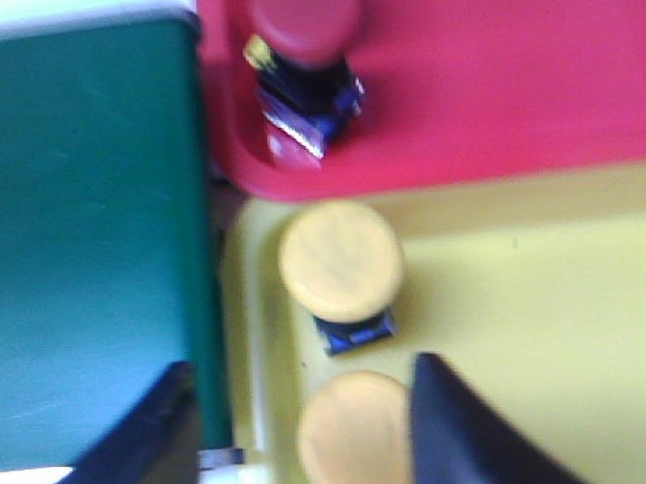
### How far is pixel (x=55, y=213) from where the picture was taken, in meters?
0.211

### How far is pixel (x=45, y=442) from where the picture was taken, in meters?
0.190

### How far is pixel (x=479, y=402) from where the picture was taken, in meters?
0.096

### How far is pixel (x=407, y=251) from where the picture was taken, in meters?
0.275

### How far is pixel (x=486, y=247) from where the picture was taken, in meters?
0.275

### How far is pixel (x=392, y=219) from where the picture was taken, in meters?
0.263

